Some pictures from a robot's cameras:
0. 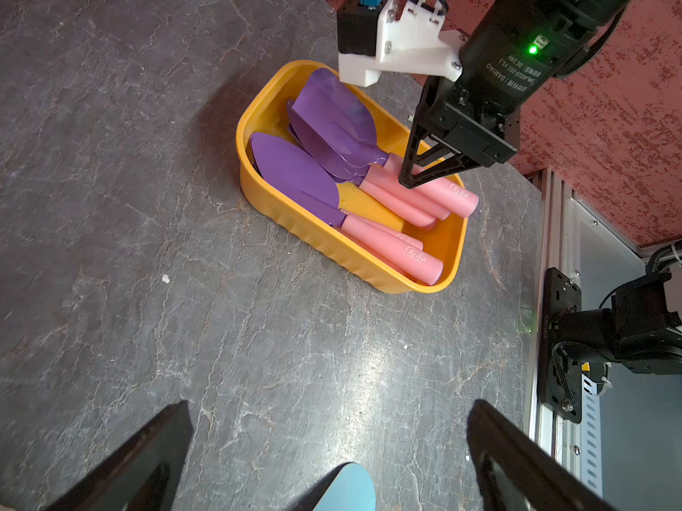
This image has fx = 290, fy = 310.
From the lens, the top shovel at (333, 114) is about 28.0 centimetres away.
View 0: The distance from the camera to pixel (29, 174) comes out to 21.4 centimetres.
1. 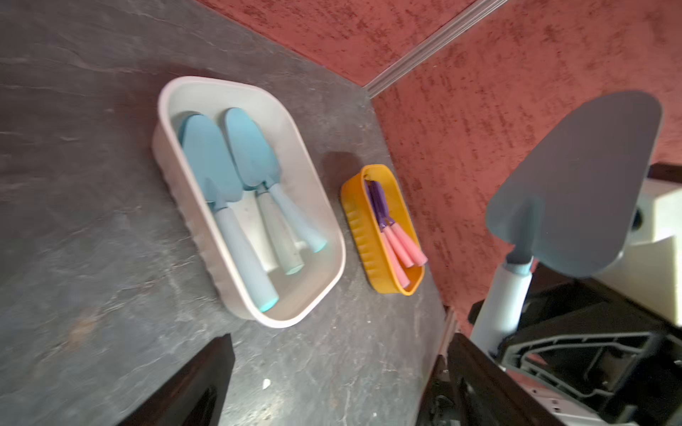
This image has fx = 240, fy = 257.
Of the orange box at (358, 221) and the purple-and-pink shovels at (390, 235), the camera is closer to the orange box.
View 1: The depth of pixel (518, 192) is 14.4 centimetres.
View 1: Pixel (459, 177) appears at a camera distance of 72.5 centimetres.
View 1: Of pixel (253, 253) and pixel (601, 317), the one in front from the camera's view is pixel (601, 317).
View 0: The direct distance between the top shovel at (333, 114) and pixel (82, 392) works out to 29.3 centimetres.
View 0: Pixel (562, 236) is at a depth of 52.8 centimetres.
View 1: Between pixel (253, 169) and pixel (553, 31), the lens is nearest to pixel (253, 169).
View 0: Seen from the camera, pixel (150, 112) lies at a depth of 27.1 centimetres.
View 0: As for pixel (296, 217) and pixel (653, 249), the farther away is pixel (653, 249).
